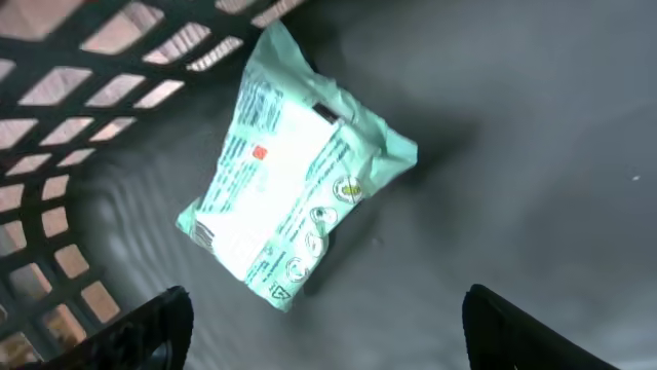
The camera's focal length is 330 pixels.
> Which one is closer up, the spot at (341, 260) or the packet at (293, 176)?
the packet at (293, 176)
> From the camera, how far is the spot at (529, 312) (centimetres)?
16.3 cm
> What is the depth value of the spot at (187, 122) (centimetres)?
17.8 cm
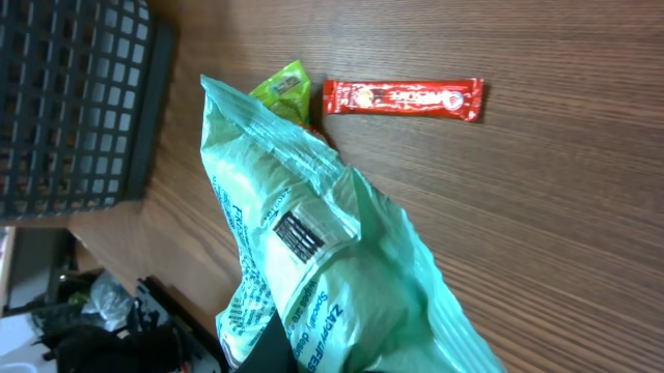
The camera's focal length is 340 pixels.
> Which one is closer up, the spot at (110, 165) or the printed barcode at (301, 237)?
the printed barcode at (301, 237)
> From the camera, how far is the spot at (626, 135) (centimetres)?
21.7 cm
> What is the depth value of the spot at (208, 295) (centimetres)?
46.4 cm
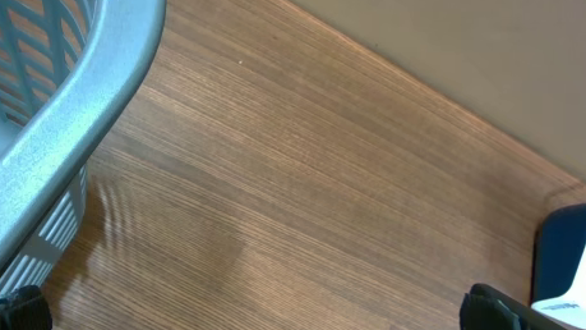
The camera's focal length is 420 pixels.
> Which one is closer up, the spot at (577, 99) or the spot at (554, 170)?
the spot at (577, 99)
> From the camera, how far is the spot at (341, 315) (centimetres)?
39.7 cm
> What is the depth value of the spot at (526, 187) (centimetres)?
52.1 cm
